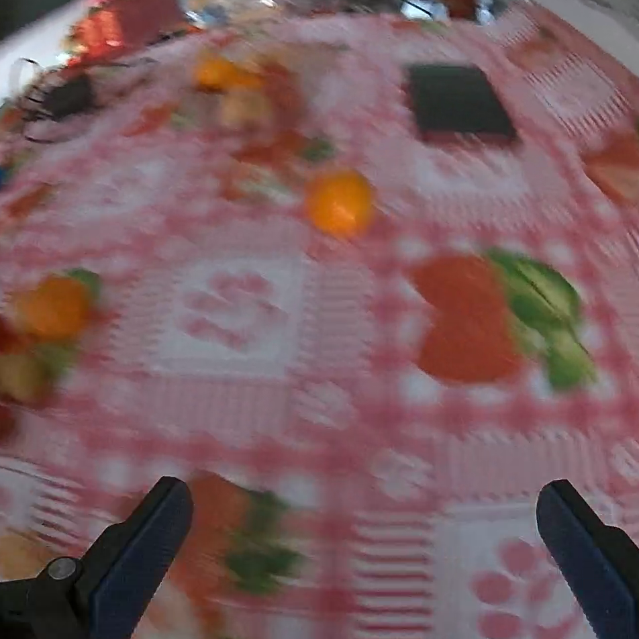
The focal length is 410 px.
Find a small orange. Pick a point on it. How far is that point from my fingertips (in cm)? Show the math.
Where the fingertips would meet: at (365, 474), depth ≈ 12.9 cm
Small orange: at (341, 198), depth ≈ 18.9 cm
Ahead = object depth − fingertip depth = 18.9 − 12.9 = 6.0 cm
Right of the fingertips ≈ -1.1 cm
Down from the fingertips ≈ -11.5 cm
Distance = √(ahead² + right² + down²) = √(6.0² + (-1.1)² + (-11.5)²) = 13.0 cm
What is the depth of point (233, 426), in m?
0.158
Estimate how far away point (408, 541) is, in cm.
13.5
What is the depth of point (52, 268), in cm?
21.4
